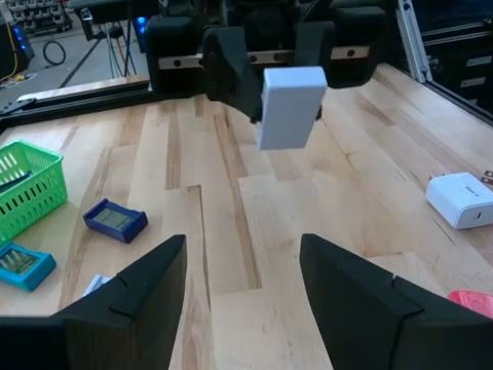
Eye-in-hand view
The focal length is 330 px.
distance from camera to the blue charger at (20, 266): 31.4 centimeters
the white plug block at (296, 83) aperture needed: 3.2 centimeters
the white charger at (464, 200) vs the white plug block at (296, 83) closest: the white plug block
